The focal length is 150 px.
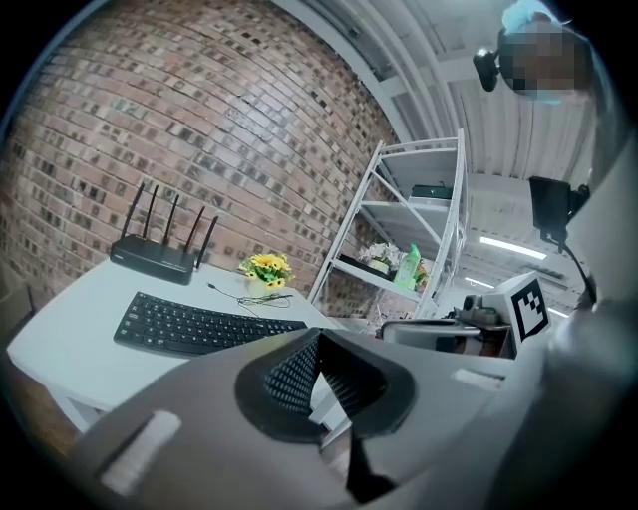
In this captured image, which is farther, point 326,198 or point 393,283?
point 326,198

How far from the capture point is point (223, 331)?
0.253m

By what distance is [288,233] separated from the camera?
0.772 m

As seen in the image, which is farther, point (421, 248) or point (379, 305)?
point (379, 305)

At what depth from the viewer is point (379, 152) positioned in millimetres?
946

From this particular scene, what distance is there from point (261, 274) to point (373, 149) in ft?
3.844

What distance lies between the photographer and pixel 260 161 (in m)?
0.591

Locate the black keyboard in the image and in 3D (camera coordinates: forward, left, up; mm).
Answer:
(204, 324), at (237, 222, -137)

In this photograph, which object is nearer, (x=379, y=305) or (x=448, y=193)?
(x=448, y=193)

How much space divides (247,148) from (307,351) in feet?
2.472

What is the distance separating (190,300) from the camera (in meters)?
0.307

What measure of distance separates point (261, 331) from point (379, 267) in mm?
667

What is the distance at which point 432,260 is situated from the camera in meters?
1.239

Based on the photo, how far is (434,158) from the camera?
2.350ft

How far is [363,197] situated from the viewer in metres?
1.014

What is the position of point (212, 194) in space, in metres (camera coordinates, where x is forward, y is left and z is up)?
(0.516, 0.431, 0.243)

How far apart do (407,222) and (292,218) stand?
0.705 m

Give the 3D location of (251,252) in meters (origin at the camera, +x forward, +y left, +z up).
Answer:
(0.681, 0.319, 0.008)
